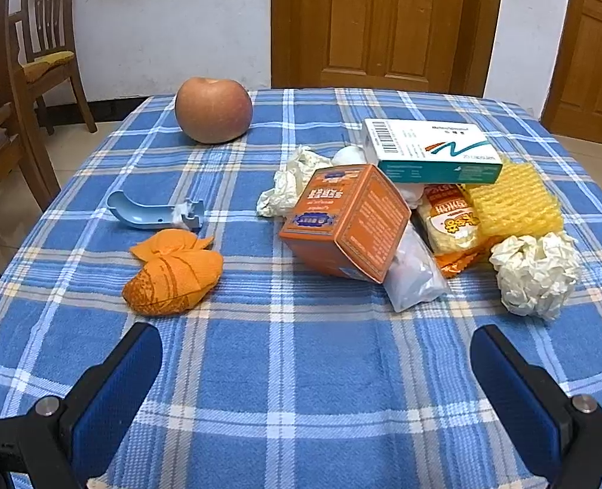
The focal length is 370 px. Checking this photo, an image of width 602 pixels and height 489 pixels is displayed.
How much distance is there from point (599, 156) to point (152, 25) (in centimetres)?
245.9

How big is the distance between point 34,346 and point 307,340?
16.6cm

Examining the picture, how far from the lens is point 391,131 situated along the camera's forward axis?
0.744 feet

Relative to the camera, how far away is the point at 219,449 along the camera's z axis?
14.4 centimetres

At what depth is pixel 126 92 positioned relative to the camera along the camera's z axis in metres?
1.576

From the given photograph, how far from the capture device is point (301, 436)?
149 mm

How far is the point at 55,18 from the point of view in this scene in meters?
1.200

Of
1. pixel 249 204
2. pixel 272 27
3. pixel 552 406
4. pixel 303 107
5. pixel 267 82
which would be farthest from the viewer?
pixel 267 82

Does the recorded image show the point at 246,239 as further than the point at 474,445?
Yes

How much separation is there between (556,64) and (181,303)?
1866mm

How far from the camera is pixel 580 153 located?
1.549 m

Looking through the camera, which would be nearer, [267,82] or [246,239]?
[246,239]

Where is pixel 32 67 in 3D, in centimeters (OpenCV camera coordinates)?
(-117.6, -73.3, 112.9)

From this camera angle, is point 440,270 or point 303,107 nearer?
point 440,270

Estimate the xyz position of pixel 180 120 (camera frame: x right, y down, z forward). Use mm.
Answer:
(-116, -116, 321)

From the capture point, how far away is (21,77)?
858 mm

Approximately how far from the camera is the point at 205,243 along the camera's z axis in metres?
0.231

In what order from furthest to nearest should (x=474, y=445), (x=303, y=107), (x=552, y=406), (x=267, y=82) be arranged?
(x=267, y=82) > (x=303, y=107) > (x=474, y=445) > (x=552, y=406)

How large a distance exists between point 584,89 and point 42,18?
2.924m

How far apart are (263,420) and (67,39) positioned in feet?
6.143

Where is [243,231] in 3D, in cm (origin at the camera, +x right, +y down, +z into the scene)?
(-3.9, -0.9, 25.1)

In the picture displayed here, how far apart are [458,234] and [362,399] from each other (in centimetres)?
11.8

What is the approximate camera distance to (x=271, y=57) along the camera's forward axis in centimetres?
144.7
